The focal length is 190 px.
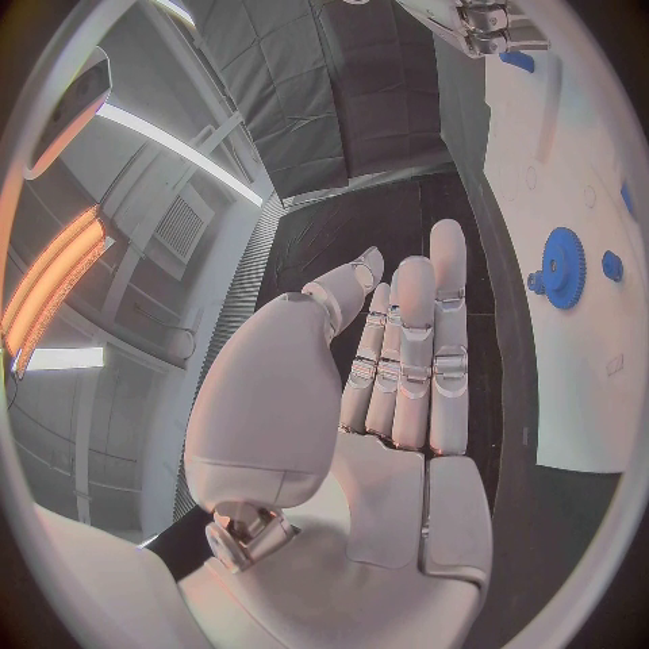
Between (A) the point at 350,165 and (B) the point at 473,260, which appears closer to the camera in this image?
(B) the point at 473,260

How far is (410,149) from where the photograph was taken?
0.864m

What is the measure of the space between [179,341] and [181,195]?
3.689ft

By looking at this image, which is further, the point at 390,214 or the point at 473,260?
the point at 390,214

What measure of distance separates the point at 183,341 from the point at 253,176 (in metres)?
2.043

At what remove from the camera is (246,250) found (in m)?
1.489

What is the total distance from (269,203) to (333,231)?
100.1 centimetres

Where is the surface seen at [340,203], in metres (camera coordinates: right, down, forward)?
(0.081, -0.658, 1.133)

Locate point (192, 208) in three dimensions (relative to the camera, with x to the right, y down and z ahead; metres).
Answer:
(-1.357, -0.942, 1.416)

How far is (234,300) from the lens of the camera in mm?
1288

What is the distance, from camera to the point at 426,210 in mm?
821

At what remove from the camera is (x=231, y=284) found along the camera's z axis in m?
1.401

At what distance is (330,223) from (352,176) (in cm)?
35.2

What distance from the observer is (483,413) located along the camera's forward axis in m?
0.478

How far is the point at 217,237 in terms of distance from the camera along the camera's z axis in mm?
1664

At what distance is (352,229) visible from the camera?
0.996 m

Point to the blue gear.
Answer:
(561, 257)
